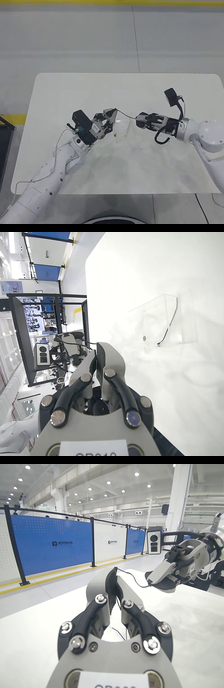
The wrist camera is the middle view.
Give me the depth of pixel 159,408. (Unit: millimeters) Approximately 274 mm.
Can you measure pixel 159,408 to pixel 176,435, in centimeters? Approximately 6.5 cm.
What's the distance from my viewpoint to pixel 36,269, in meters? Approximately 2.904 m.
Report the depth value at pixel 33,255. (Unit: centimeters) Approximately 239.6 cm.
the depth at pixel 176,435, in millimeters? Approximately 237 mm.
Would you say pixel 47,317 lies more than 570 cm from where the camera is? No.
